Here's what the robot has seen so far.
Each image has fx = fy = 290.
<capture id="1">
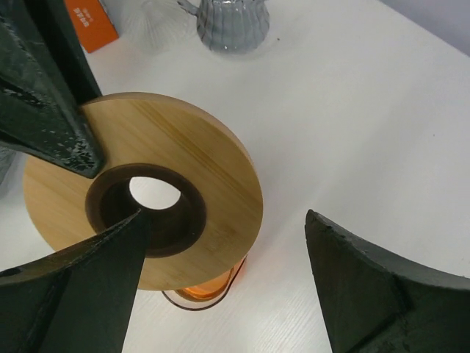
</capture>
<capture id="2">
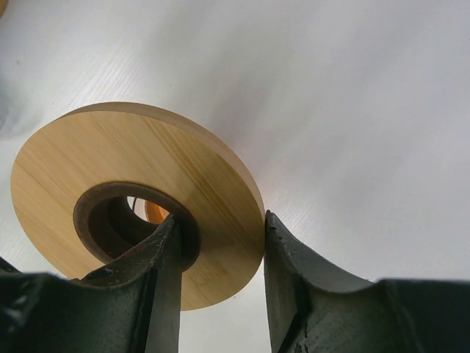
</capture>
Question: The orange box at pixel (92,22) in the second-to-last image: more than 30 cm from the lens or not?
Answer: yes

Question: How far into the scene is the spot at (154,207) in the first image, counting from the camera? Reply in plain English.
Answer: Maybe 39.9 cm.

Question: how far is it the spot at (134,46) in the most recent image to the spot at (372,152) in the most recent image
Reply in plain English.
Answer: 30.6 cm

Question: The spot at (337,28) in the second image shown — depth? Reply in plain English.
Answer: Roughly 32.2 cm from the viewpoint.

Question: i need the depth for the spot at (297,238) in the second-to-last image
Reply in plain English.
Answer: I'd estimate 38.0 cm.

